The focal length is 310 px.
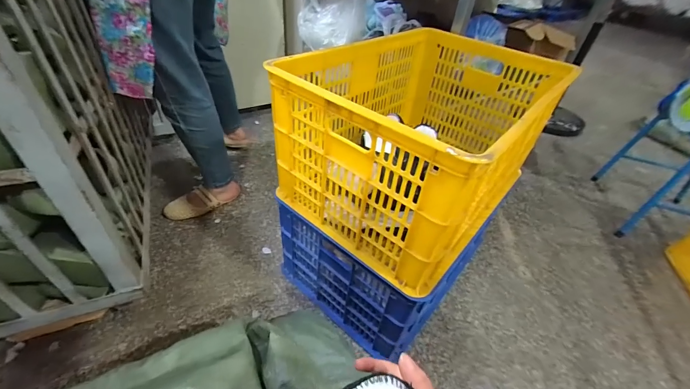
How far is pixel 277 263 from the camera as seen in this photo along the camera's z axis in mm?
938

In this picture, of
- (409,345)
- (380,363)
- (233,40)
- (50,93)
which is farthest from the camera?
(233,40)

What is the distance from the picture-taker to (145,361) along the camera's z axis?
0.53m

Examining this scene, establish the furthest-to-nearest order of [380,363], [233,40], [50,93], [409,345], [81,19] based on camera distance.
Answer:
[233,40] > [409,345] > [81,19] > [50,93] > [380,363]

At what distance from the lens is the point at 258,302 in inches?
32.76

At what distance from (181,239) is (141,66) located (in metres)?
0.52

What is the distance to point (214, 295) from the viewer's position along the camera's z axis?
838 millimetres

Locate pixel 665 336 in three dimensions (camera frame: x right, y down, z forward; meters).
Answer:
(0.869, 0.385, 0.834)

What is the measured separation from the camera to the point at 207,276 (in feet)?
2.89

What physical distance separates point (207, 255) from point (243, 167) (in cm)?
46.9

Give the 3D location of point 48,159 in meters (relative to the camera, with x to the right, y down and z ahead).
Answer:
(-0.381, -0.045, 0.395)

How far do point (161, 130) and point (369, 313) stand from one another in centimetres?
117.6

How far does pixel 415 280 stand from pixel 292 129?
0.35m

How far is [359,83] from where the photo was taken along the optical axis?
76.1 centimetres

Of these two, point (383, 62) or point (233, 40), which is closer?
point (383, 62)

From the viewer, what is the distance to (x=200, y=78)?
32.84 inches

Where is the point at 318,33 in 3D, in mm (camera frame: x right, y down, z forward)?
(-111, -670, 1280)

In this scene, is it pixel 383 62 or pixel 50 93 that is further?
pixel 383 62

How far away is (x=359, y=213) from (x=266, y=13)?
4.330 ft

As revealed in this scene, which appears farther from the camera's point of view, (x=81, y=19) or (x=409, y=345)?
(x=409, y=345)

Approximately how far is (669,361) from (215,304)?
1183 millimetres

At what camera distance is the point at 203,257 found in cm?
93.1

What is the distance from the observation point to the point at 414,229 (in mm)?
474
